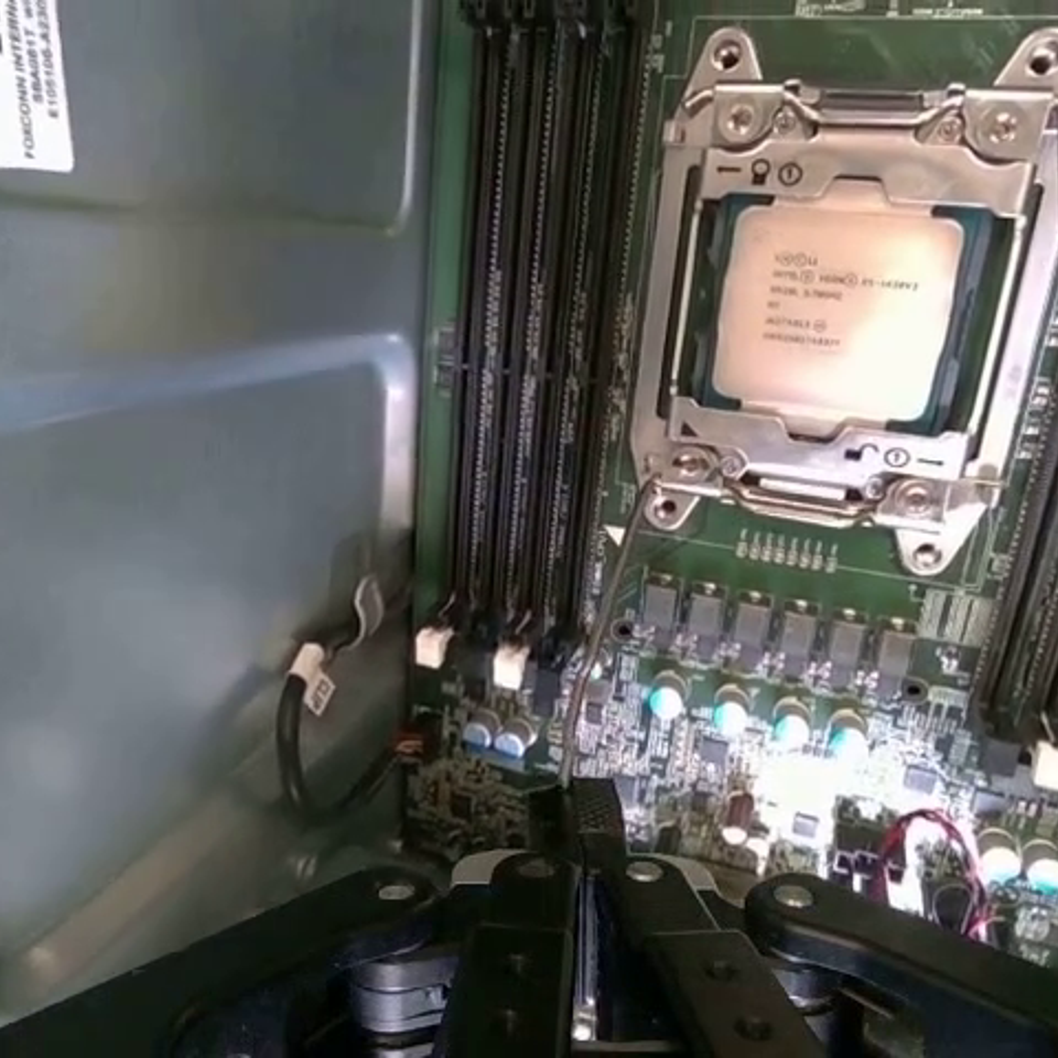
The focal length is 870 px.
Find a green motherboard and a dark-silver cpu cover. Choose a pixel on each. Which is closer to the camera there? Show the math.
Green motherboard: pixel (679, 578), depth: about 20.3 cm
Dark-silver cpu cover: pixel (834, 433), depth: about 17.7 cm
Comparison: 17.7 < 20.3
Answer: dark-silver cpu cover
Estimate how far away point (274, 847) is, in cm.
18.9
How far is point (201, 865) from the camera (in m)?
0.166
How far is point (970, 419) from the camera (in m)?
0.169
